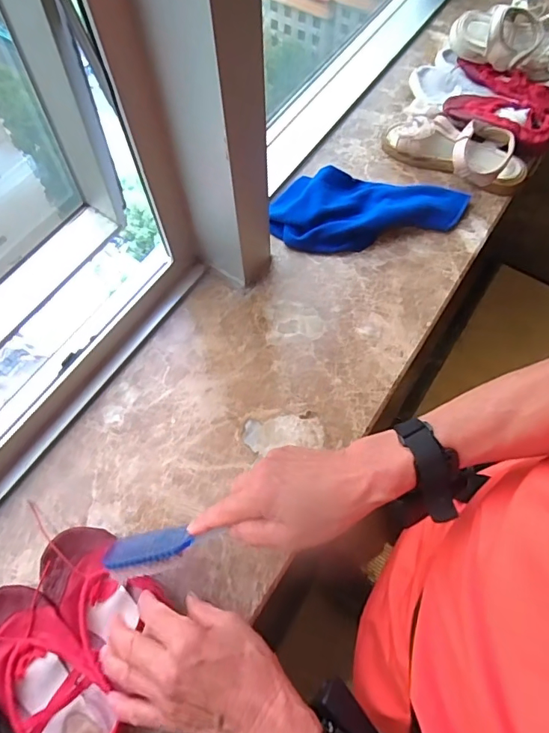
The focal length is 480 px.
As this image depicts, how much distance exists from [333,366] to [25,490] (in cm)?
36.0

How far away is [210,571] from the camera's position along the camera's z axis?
1.565 feet

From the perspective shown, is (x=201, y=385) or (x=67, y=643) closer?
(x=67, y=643)

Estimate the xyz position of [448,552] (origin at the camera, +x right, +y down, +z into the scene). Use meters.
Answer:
(0.143, 0.152, 0.406)

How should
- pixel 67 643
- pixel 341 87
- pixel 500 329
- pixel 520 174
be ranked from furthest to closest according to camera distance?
pixel 500 329 > pixel 341 87 > pixel 520 174 > pixel 67 643

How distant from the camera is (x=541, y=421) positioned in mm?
364

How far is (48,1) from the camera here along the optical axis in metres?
0.330

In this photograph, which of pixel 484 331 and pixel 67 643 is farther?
pixel 484 331

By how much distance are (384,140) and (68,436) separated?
58.2 centimetres

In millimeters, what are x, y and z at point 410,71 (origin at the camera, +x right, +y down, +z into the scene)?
(217, -472, 738)

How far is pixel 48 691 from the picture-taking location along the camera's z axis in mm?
430

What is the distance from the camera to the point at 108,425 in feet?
1.751

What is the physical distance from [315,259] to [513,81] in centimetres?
41.3

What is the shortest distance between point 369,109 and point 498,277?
3.122 ft

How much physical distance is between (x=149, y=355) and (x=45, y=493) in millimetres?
184

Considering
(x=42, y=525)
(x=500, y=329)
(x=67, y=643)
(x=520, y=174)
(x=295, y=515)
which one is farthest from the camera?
(x=500, y=329)

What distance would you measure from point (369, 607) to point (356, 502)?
21.1 cm

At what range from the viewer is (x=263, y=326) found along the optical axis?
582 mm

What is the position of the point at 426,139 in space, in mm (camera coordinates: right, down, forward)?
(208, -311, 636)

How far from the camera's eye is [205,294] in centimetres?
60.4

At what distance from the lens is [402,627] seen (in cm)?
45.1

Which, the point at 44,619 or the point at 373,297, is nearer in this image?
the point at 44,619

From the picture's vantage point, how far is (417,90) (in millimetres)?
718
